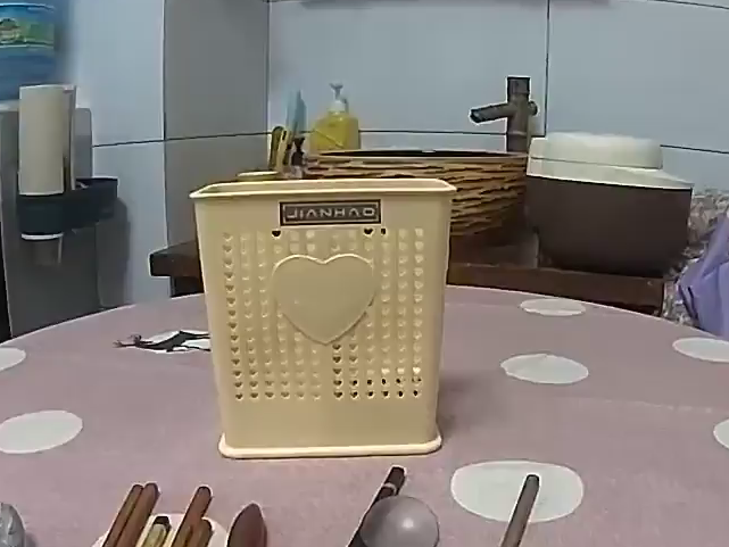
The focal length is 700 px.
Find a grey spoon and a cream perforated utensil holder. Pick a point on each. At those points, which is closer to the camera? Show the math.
Grey spoon: at (398, 530), depth ≈ 31.0 cm
Cream perforated utensil holder: at (322, 273), depth ≈ 36.3 cm
Depths: 31.0 < 36.3
Closer: grey spoon
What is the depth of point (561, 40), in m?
1.232
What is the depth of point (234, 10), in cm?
119.1
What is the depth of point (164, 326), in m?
0.649
